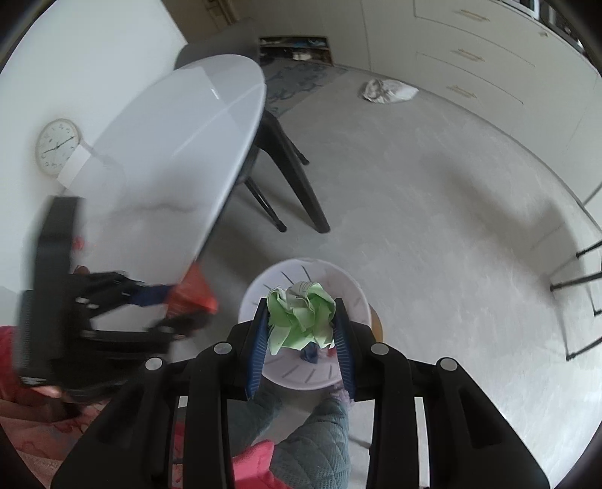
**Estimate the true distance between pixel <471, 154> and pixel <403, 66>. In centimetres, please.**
Around 82.6 centimeters.

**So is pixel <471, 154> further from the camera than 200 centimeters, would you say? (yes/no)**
No.

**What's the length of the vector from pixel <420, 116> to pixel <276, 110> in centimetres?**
Around 101.3 centimeters.

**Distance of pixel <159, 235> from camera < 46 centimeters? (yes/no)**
Yes.

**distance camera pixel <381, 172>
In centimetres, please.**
Around 108.9 centimeters.

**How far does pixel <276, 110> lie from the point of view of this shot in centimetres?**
Around 148.6 centimeters.

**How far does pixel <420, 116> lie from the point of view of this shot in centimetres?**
Around 117.9 centimeters.

